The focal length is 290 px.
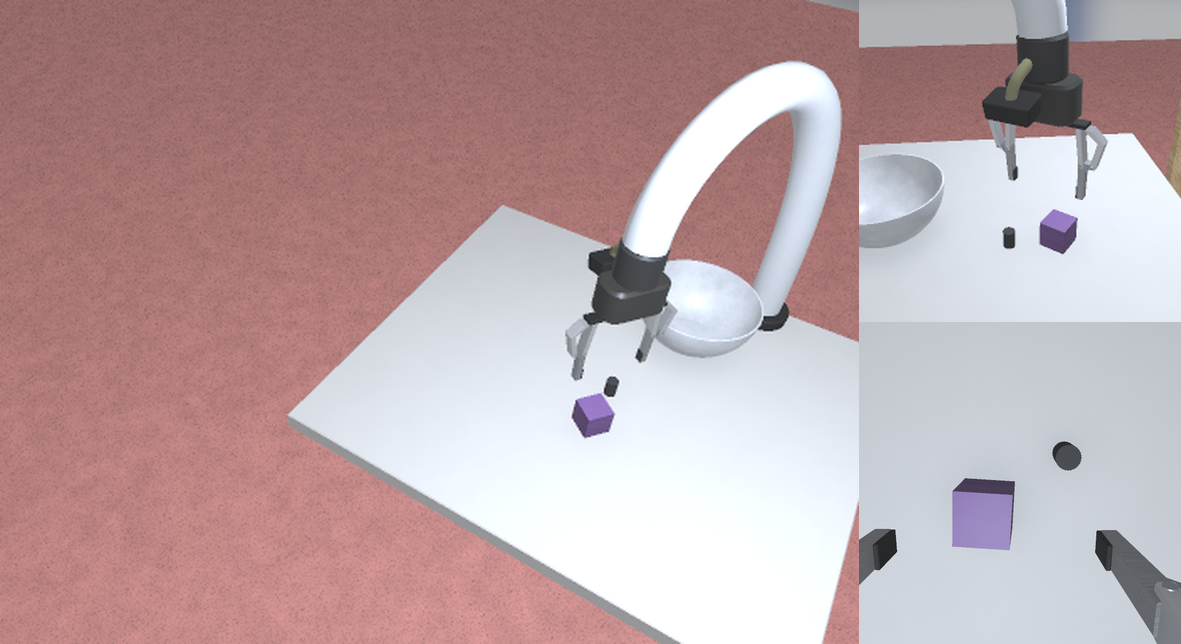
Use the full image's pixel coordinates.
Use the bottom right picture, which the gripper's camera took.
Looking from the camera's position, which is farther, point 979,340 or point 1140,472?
point 1140,472

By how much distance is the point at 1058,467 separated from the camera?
23.7 cm

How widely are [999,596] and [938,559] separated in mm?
65

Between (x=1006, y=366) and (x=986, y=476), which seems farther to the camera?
(x=986, y=476)

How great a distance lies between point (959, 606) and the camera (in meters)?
0.270

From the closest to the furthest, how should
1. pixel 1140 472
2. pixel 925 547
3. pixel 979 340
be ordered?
1. pixel 979 340
2. pixel 1140 472
3. pixel 925 547

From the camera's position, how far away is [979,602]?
0.881ft

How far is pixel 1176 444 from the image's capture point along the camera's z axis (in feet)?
0.757

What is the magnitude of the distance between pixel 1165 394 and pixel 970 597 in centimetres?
24.1

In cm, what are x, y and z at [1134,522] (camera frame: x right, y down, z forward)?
(9.9, 3.4, 24.7)

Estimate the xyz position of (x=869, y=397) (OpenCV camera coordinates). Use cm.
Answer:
(-11.9, -6.7, 22.8)

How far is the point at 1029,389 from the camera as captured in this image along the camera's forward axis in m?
0.224

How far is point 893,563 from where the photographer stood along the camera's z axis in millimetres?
261

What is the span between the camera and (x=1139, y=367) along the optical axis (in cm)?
21.8

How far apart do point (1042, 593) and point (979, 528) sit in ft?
0.338

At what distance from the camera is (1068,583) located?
0.859ft

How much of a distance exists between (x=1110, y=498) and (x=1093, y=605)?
10.4cm
